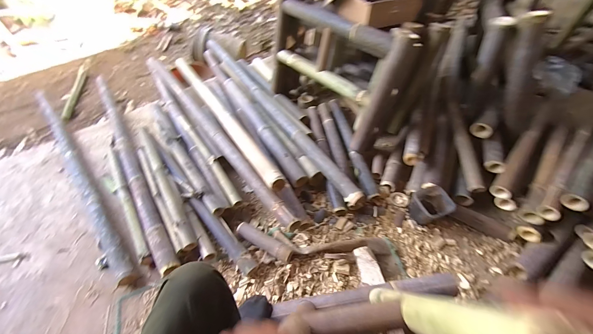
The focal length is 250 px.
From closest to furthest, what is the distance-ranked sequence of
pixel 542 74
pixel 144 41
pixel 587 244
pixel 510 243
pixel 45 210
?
pixel 587 244 < pixel 510 243 < pixel 45 210 < pixel 542 74 < pixel 144 41

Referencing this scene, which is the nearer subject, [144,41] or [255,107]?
[255,107]

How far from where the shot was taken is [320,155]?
102.7 centimetres

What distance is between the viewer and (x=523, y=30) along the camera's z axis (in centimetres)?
85.6

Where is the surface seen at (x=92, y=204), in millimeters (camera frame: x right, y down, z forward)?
(-803, 150, 984)

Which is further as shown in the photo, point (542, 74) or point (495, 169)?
point (542, 74)

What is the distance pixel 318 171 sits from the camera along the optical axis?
1059mm

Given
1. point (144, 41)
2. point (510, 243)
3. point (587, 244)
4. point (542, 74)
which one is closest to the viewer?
point (587, 244)

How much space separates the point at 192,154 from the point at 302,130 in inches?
20.59

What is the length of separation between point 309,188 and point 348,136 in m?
0.336

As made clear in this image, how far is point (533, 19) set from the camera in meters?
0.820

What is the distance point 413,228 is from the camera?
0.952 m

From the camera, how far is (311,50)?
1.410m

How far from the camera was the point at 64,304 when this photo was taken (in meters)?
0.825

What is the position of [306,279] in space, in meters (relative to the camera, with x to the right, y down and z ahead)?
(0.033, 0.384, 0.852)

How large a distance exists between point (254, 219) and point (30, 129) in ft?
5.835

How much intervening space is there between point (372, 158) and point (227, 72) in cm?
105.3

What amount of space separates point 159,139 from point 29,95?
1.610m

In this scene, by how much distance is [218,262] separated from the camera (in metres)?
0.900

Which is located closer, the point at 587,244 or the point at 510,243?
the point at 587,244

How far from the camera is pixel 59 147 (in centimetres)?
127.4

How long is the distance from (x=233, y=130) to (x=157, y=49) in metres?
1.772

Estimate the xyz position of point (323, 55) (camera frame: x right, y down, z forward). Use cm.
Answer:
(12.0, -48.8, 110.0)
